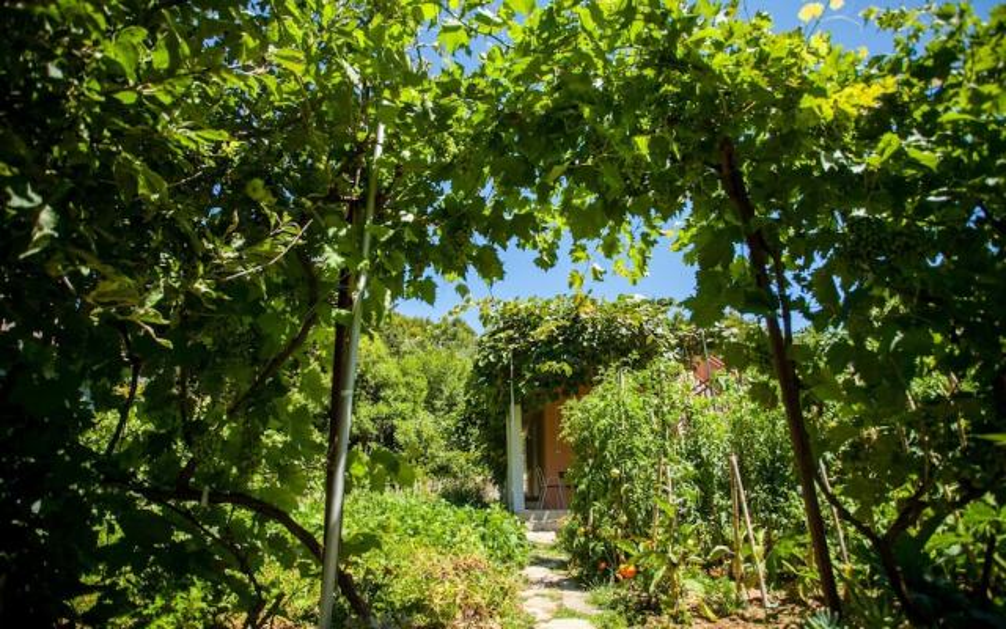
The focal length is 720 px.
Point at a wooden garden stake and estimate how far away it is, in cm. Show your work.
Pixel: (750, 532)
Opposite edges: (733, 455), (766, 607)
Size in pixels = √((766 - 733)² + (607 - 455)²) = 156 px
Physical size ≈ 104.4 cm
Depth = focal length × physical size / size in pixels = 720 × 104.4 / 156 = 481.8 cm
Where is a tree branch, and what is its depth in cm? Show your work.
Pixel: (266, 513)
Opposite edges: (115, 481), (370, 610)
Size in pixels = √((370 - 115)² + (610 - 481)²) = 286 px
Physical size ≈ 114.9 cm
Depth = focal length × physical size / size in pixels = 720 × 114.9 / 286 = 289.3 cm
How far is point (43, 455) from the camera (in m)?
2.130
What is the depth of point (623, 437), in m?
6.534
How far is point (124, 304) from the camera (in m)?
2.179
